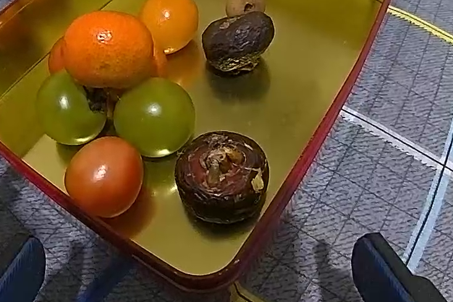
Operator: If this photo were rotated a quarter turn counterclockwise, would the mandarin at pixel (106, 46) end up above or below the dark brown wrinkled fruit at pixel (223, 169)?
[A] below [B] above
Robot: [A]
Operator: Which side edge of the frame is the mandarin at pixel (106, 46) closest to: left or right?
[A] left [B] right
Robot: [A]
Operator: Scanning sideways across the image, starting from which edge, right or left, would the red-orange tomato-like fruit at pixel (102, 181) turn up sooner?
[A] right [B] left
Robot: [B]
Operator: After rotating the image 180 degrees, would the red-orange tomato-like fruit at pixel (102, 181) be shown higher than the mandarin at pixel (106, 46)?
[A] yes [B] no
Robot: [A]
